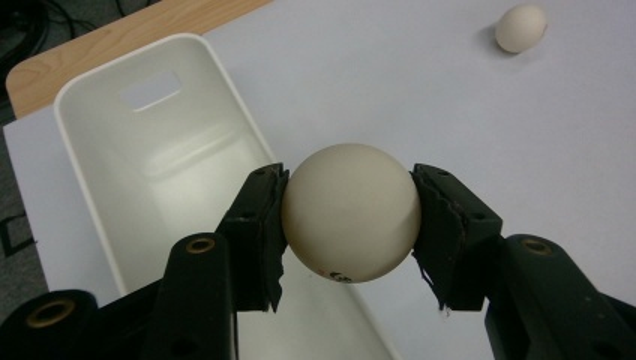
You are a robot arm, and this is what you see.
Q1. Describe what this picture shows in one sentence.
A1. A black two-fingered gripper holds a pale round object above a table with a white surface, with an empty white bin on the left and another pale round object towards the top right.

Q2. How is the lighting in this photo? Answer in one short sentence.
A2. The lighting is soft and a little dim, with only faint shadows.

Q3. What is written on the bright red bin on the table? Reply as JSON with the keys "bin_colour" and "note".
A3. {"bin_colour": "white", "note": "The bin is white, not bright red, and no writing can be seen on it."}

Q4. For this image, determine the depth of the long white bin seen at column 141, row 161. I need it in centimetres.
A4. 26.4

